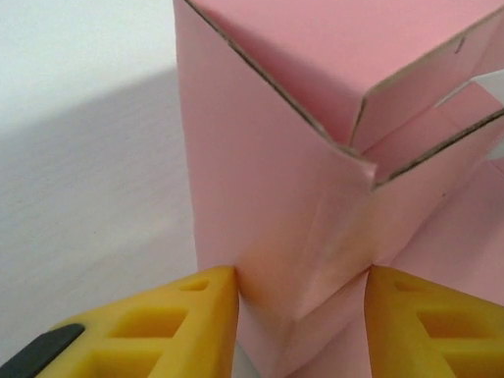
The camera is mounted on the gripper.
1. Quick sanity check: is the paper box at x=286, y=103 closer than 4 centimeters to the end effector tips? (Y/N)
N
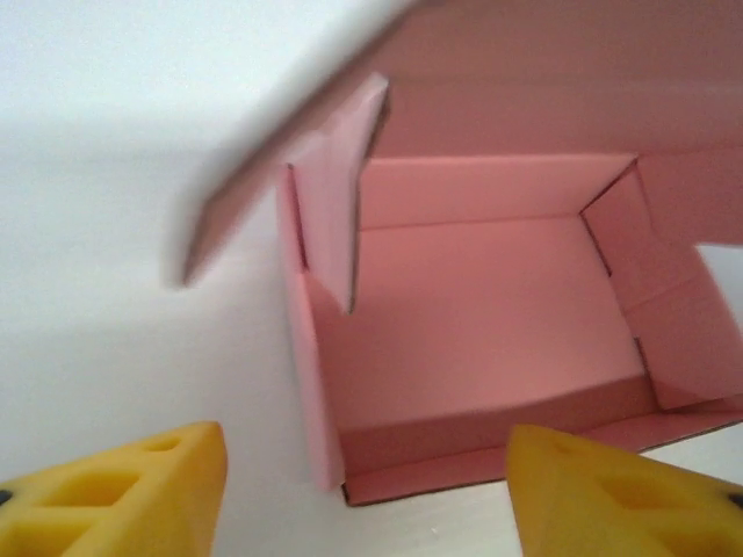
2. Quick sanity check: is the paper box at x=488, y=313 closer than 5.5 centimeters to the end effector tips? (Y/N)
N
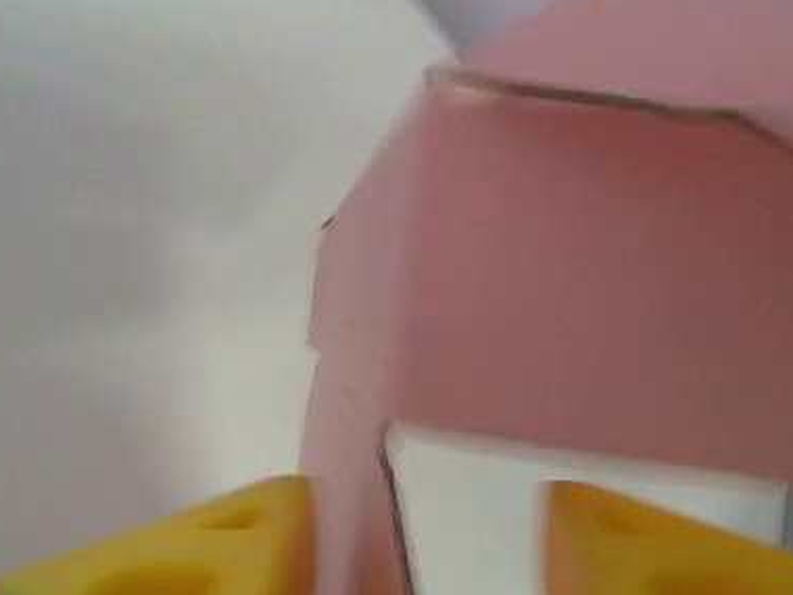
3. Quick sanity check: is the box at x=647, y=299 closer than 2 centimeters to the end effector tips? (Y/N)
N
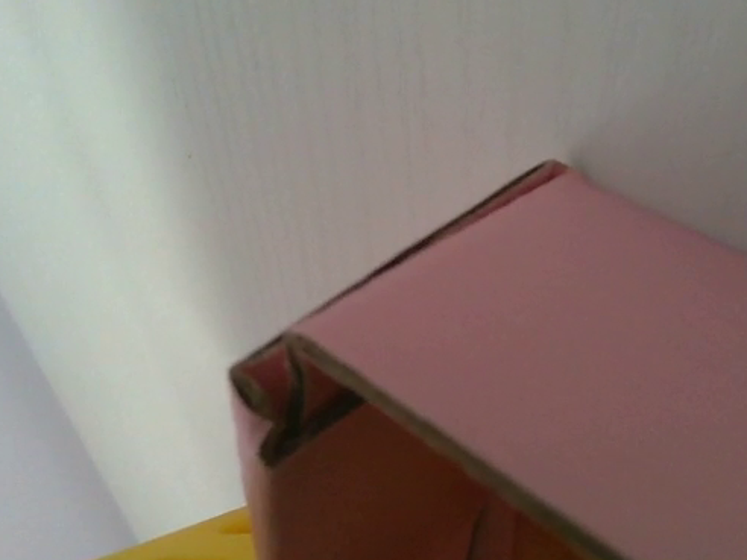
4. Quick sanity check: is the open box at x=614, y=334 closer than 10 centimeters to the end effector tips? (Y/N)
Y
